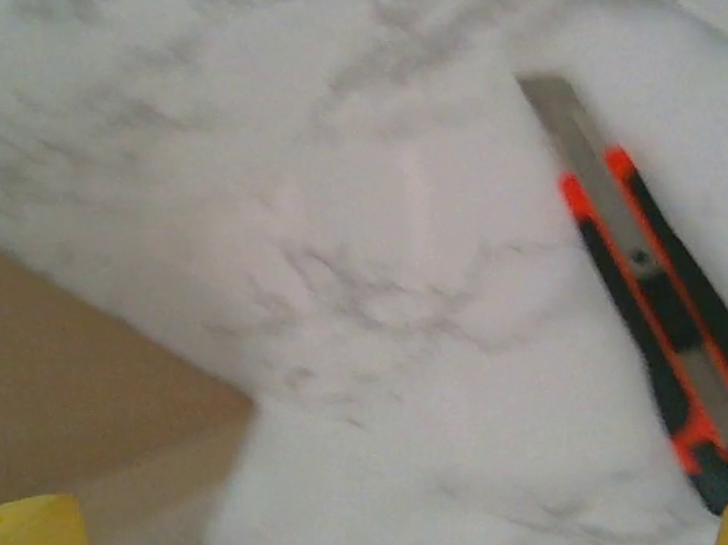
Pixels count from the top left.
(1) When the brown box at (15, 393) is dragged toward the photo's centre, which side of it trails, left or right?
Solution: left
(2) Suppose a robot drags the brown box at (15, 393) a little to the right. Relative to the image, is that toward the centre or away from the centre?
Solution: toward the centre
